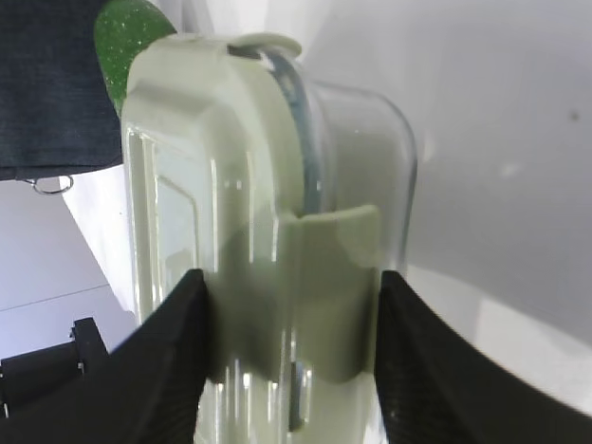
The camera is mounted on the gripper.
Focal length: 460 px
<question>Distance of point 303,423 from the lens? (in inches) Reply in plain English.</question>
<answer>In this image, the depth of point 303,423 is roughly 4.2in.</answer>
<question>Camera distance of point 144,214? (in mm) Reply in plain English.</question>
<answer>Point 144,214 appears at a camera distance of 153mm.</answer>
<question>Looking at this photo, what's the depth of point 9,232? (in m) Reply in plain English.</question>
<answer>The estimated depth of point 9,232 from the camera is 1.194m.</answer>
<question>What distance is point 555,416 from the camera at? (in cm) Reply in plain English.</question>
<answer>In this image, the depth of point 555,416 is roughly 6.2cm.</answer>
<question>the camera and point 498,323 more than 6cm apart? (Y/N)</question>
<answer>Y</answer>
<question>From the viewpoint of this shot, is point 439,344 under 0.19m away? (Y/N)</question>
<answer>Y</answer>
